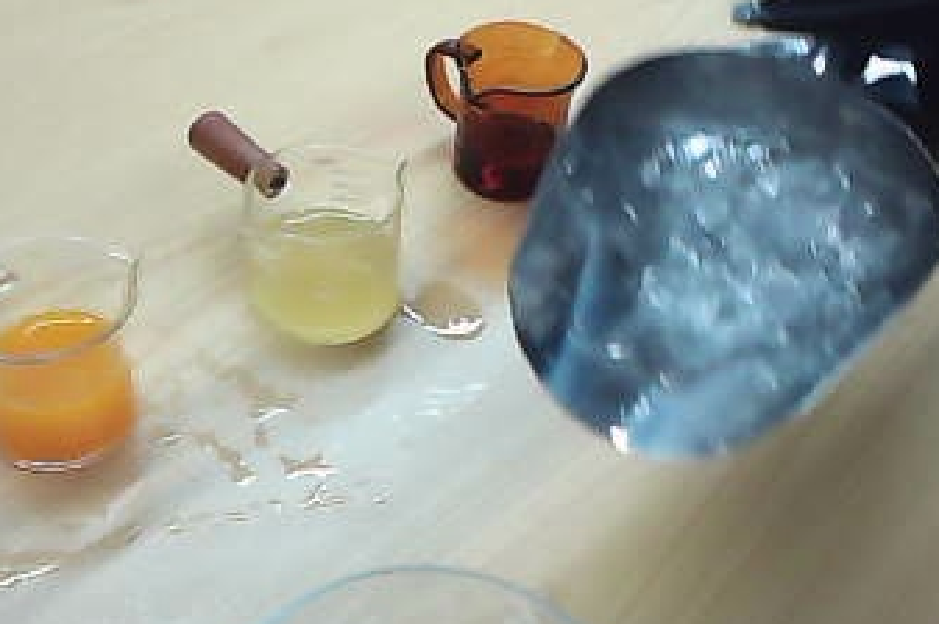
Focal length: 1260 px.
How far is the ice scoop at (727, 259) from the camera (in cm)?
40.1
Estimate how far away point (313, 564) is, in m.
0.424
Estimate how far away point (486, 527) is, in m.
0.444
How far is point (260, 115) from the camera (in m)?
0.602
